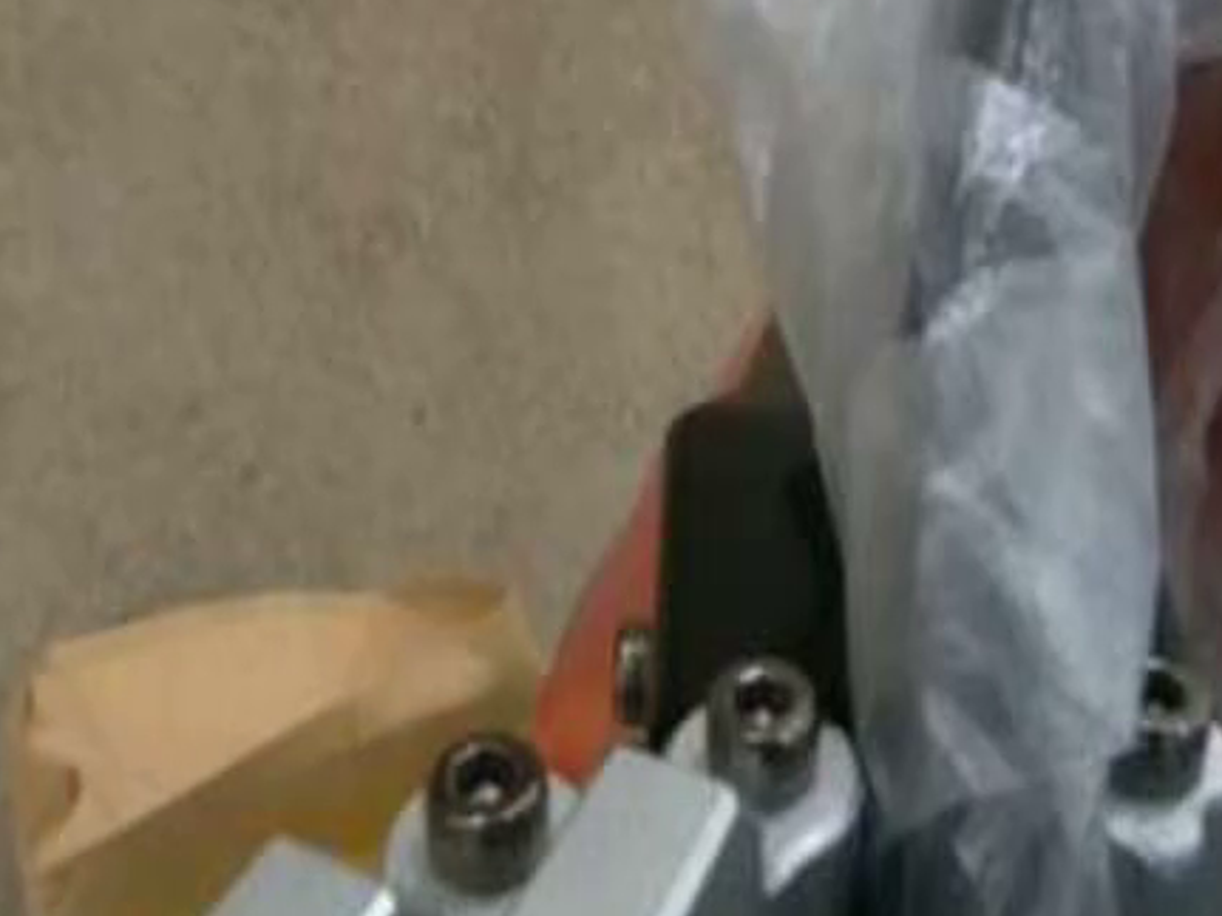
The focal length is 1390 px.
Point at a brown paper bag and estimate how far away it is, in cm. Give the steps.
Position in the image: (188, 738)
Endpoints: (24, 881), (480, 584)
Span in the image = sqrt((480 - 24)^2 + (881 - 584)^2) = 544 px
Real span: about 14.6 cm
Depth = focal length * real span / span in the image = 1390 * 14.6 / 544 = 37.3 cm
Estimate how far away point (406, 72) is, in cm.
52.9
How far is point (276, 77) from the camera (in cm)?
51.1
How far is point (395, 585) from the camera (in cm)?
46.6
